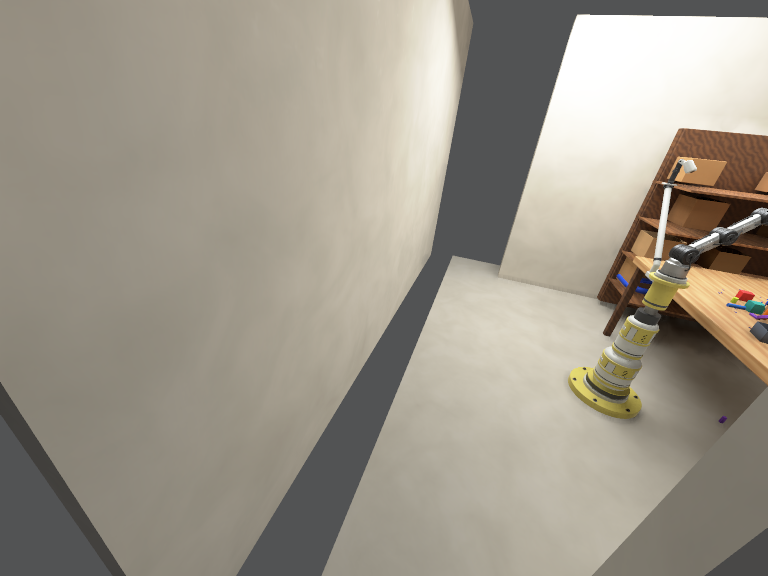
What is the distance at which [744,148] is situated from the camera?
2.450m

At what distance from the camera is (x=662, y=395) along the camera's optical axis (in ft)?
7.007

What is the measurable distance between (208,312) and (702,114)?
12.780 ft

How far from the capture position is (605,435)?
1.784 meters

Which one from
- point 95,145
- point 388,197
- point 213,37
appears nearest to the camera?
point 95,145

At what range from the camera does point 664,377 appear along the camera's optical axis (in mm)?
2315

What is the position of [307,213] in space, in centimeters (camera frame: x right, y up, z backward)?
(-24.2, 23.5, -96.5)

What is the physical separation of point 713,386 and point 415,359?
2.242 meters

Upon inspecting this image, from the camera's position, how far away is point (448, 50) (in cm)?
227.4

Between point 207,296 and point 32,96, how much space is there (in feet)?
1.290

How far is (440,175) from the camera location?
3.316 metres

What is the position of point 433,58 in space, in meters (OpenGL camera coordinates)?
(0.313, 1.452, -1.933)

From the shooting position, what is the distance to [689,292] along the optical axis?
1904 millimetres

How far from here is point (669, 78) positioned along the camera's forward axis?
2.537 metres

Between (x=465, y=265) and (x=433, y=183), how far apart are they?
129.8 cm

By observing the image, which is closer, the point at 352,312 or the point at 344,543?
the point at 344,543

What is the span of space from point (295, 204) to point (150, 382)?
557mm

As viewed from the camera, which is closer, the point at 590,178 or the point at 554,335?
the point at 554,335

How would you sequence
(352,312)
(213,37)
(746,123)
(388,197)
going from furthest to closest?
(746,123)
(388,197)
(352,312)
(213,37)

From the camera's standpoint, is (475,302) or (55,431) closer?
(55,431)

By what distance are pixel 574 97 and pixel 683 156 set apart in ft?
3.387

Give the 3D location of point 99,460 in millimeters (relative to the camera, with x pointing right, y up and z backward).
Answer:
(-488, -296, -524)

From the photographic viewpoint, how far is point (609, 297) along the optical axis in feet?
10.594
